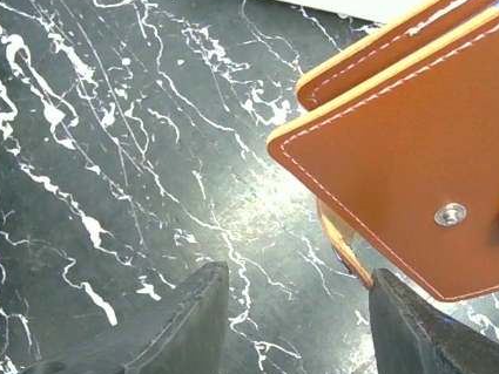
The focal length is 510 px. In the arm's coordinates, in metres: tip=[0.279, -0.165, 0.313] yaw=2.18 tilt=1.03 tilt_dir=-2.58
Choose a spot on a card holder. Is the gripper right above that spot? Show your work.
Card holder: pixel (456, 106)
Going straight down, the gripper lands at: (269, 288)
Gap right in the image ~ 0.032 m
Gap up in the image ~ 0.035 m
Image right, in the arm's axes = (cos(yaw), sin(yaw)) = (cos(2.18), sin(2.18)) = (-0.572, 0.820)
Image up, in the arm's axes = (-sin(yaw), cos(yaw)) = (-0.820, -0.572)
Move = gap right * image right + gap up * image up = 0.032 * (-0.572, 0.820) + 0.035 * (-0.820, -0.572) = (-0.047, 0.006) m
Target = tip + move = (0.279, -0.165) + (-0.047, 0.006) = (0.232, -0.159) m
Length of the move = sqrt((-0.047)**2 + 0.006**2) = 0.047 m
Lined up (within 0.02 m)? 0.047 >= 0.02, so no
